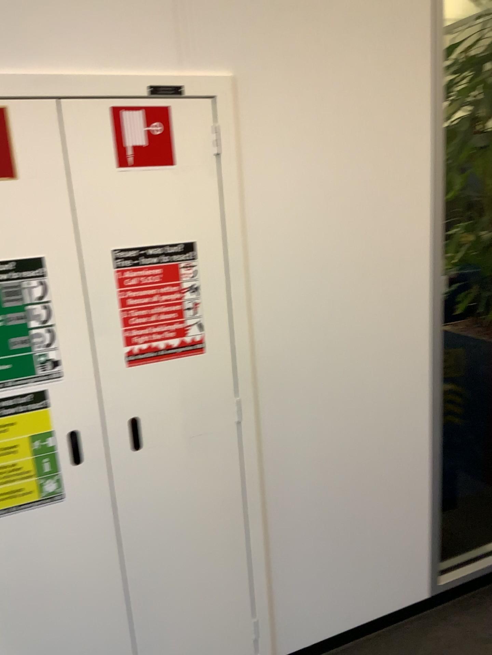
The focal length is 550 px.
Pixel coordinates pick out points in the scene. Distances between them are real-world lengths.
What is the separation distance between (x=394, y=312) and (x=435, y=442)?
487mm

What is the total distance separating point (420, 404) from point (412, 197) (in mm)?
633

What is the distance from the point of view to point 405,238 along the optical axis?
1.57 meters

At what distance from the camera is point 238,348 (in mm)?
1425

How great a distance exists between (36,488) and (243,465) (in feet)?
1.74

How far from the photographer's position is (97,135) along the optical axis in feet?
3.92

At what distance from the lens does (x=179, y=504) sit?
1.44 metres

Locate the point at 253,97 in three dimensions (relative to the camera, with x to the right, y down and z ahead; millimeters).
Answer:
(21, -541, 1325)

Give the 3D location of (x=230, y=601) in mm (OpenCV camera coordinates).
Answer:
(-41, 803, 1562)

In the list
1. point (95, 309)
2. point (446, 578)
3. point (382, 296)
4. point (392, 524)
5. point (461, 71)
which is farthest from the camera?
point (461, 71)

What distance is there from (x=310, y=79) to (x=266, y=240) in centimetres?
41

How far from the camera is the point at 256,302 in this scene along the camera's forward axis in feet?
4.69

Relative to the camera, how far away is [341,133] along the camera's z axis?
4.69 feet

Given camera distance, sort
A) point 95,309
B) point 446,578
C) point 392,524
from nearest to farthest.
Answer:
point 95,309 < point 392,524 < point 446,578

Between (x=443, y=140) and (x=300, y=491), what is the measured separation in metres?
1.65

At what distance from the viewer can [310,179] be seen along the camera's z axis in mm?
1423

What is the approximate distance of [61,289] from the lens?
1225 mm

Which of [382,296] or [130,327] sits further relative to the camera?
[382,296]

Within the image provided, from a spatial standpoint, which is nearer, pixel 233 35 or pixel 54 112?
pixel 54 112

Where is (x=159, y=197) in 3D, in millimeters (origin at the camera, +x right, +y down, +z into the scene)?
(-200, -287, 1271)

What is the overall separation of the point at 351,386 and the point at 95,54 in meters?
1.08

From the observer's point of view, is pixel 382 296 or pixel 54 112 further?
pixel 382 296

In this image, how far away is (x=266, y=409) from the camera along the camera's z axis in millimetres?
1499
